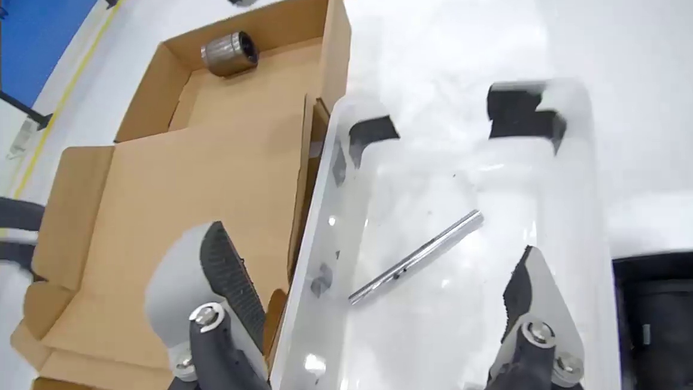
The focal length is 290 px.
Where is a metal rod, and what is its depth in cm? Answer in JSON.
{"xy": [418, 258], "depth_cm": 28.2}
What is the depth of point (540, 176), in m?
0.283
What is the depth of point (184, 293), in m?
0.086
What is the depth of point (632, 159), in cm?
86.3
